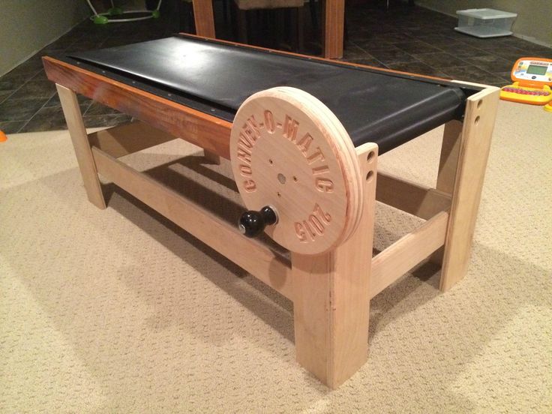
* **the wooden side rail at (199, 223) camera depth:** 159cm.
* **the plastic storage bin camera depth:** 440cm.
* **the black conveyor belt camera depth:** 167cm.
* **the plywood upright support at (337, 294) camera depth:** 131cm.
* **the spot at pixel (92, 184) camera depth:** 209cm.
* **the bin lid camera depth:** 435cm.
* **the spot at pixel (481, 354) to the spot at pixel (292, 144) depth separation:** 29cm.
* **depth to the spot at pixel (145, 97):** 156cm.
